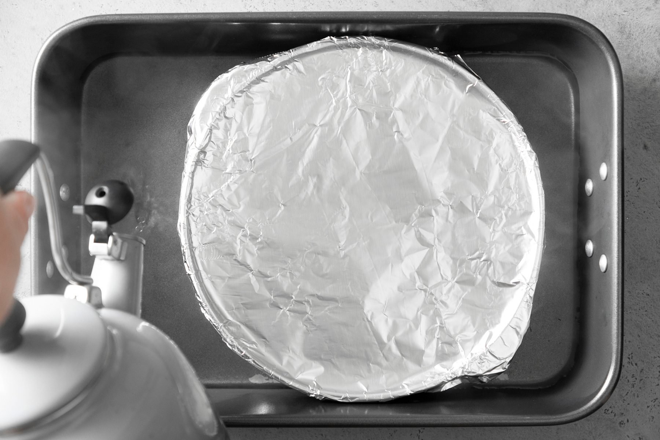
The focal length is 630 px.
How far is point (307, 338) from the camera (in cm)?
40.5
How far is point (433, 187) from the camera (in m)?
0.418
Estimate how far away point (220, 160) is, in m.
0.416
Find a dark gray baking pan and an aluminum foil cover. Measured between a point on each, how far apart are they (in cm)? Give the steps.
Dark gray baking pan: pixel (142, 147), depth ≈ 44.1 cm
Aluminum foil cover: pixel (363, 219), depth ≈ 41.6 cm
Difference across the image ≈ 16.2 cm
Depth difference = 44.1 − 41.6 = 2.5 cm
Distance = √(difference across the image² + depth difference²) = √(16.2² + 2.5²) = 16.4 cm
